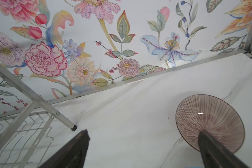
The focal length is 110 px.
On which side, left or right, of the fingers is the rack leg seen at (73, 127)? Left.
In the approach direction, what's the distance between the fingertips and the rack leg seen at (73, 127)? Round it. 7 in ahead.
